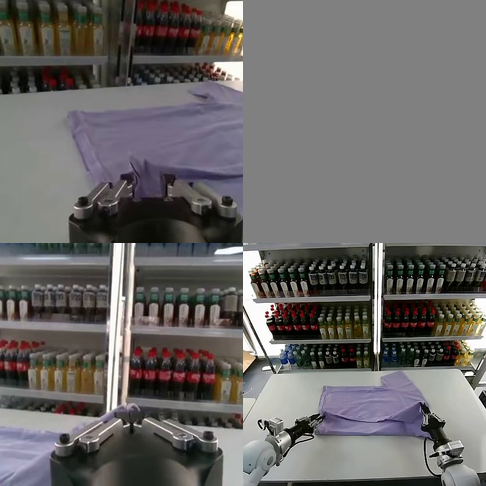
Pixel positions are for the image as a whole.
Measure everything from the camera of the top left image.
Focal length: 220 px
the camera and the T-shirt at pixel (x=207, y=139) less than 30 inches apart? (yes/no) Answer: Yes.
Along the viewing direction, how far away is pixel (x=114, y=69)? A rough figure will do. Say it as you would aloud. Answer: Thirty-nine inches.
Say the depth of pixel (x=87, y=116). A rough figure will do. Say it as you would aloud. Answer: Sixteen inches.
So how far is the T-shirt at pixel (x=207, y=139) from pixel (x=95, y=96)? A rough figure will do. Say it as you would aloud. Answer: Ten inches.
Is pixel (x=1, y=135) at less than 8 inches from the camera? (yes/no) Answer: No.
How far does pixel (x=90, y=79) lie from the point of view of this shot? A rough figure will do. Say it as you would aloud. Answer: Forty-five inches.
